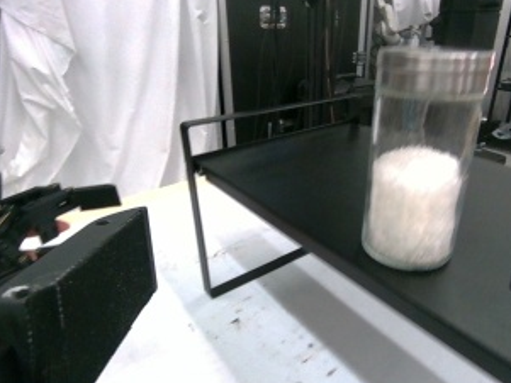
I'm wondering whether the jar is less wide than 4.2 inches.
Yes
Next: overall length of the jar.
About 3.9 inches, I think.
How far away from the viewer does the jar sit?
Estimated at 5.6 inches.
